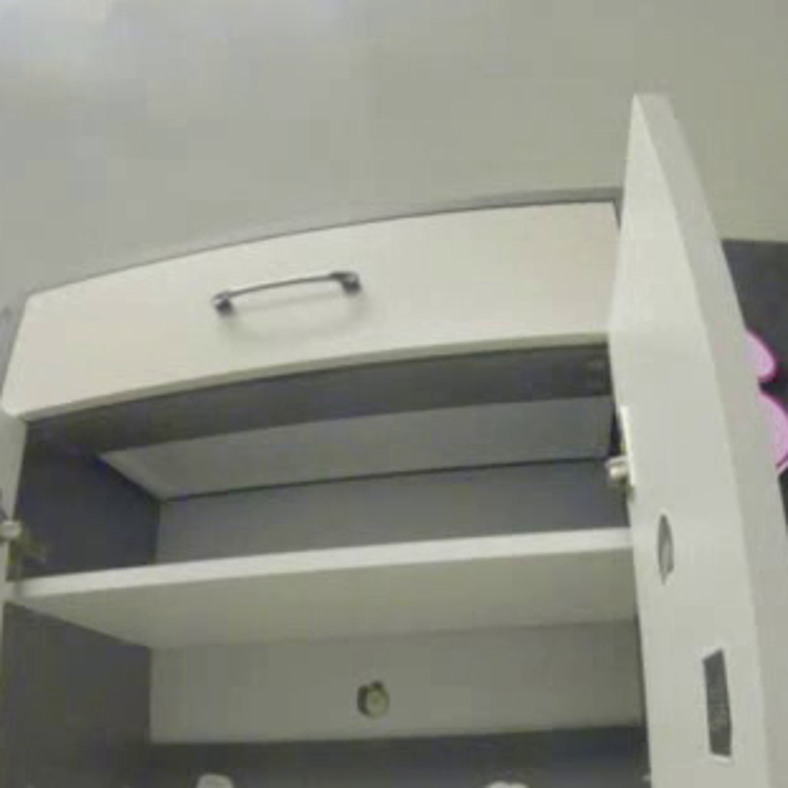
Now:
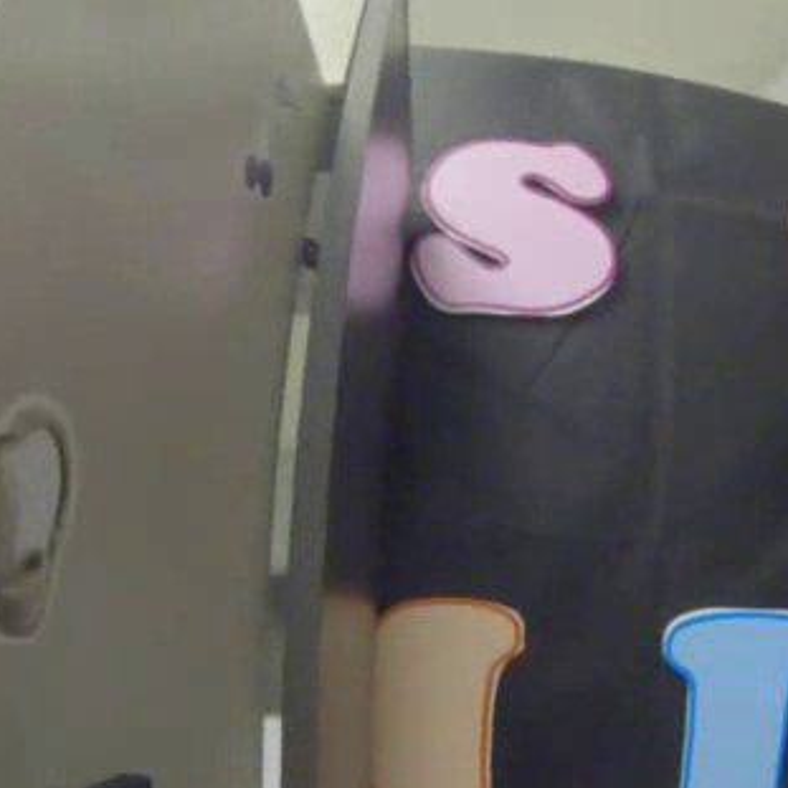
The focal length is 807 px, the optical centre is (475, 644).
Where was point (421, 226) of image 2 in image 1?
hidden
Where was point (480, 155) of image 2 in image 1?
hidden
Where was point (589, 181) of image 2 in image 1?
[757, 359]
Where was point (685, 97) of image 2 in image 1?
out of view
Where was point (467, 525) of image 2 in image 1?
hidden
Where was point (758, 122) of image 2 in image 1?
out of view
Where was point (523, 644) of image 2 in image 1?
hidden
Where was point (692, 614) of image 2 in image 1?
out of view
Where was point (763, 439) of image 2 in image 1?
out of view
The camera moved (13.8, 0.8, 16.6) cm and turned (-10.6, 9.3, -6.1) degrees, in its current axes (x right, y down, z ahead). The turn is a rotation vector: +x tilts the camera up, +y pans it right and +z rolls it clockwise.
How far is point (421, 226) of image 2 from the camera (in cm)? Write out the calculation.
In image 1: hidden, so can't triangulate
Depth ~ 69.5 cm
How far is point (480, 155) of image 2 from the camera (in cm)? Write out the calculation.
In image 1: hidden, so can't triangulate
Depth ~ 69.5 cm
